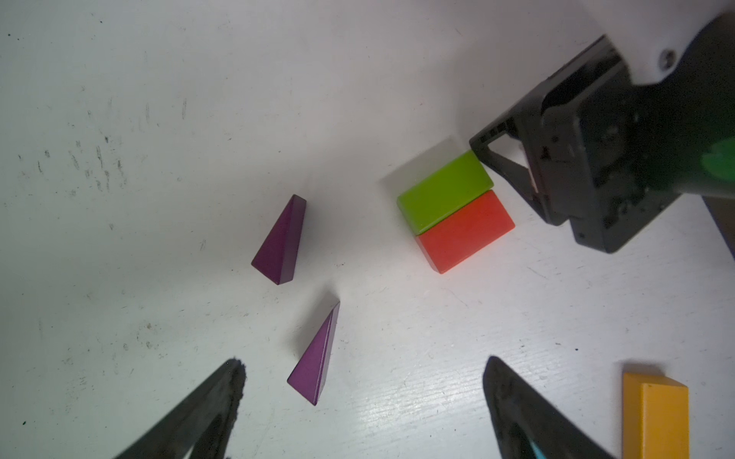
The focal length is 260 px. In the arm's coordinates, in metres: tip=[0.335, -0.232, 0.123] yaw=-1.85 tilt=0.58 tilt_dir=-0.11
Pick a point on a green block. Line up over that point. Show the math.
Green block: at (448, 190)
Spot straight below the gripper: (378, 308)
Offset right in the image ~ 0.050 m
Offset up in the image ~ 0.082 m
Image right, in the arm's axes = (cos(yaw), sin(yaw)) = (cos(-1.85), sin(-1.85)) = (-0.276, -0.961)
Image up, in the arm's axes = (-sin(yaw), cos(yaw)) = (0.961, -0.276)
Move = offset right * image right + offset up * image up = 0.050 * (-0.276, -0.961) + 0.082 * (0.961, -0.276) = (0.065, -0.071) m
Goal = tip + move = (0.335, -0.232) + (0.065, -0.071) = (0.400, -0.303) m
Distance to move = sqrt(0.065**2 + (-0.071)**2) = 0.096 m
Already lined up (within 0.02 m)? 0.096 >= 0.02, so no
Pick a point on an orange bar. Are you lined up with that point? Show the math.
Orange bar: at (654, 397)
Spot straight below the gripper: (378, 308)
Offset right in the image ~ 0.183 m
Offset up in the image ~ -0.048 m
Image right, in the arm's axes = (cos(yaw), sin(yaw)) = (cos(-1.85), sin(-1.85)) = (-0.276, -0.961)
Image up, in the arm's axes = (-sin(yaw), cos(yaw)) = (0.961, -0.276)
Move = offset right * image right + offset up * image up = 0.183 * (-0.276, -0.961) + (-0.048) * (0.961, -0.276) = (-0.097, -0.163) m
Goal = tip + move = (0.335, -0.232) + (-0.097, -0.163) = (0.238, -0.395) m
Distance to move = sqrt((-0.097)**2 + (-0.163)**2) = 0.190 m
Lined up (within 0.02 m)? 0.190 >= 0.02, so no
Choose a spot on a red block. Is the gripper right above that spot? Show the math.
Red block: at (481, 222)
Spot straight below the gripper: (378, 308)
Offset right in the image ~ 0.071 m
Offset up in the image ~ 0.061 m
Image right, in the arm's axes = (cos(yaw), sin(yaw)) = (cos(-1.85), sin(-1.85)) = (-0.276, -0.961)
Image up, in the arm's axes = (-sin(yaw), cos(yaw)) = (0.961, -0.276)
Move = offset right * image right + offset up * image up = 0.071 * (-0.276, -0.961) + 0.061 * (0.961, -0.276) = (0.039, -0.085) m
Goal = tip + move = (0.335, -0.232) + (0.039, -0.085) = (0.374, -0.317) m
Distance to move = sqrt(0.039**2 + (-0.085)**2) = 0.094 m
Lined up (within 0.02 m)? 0.094 >= 0.02, so no
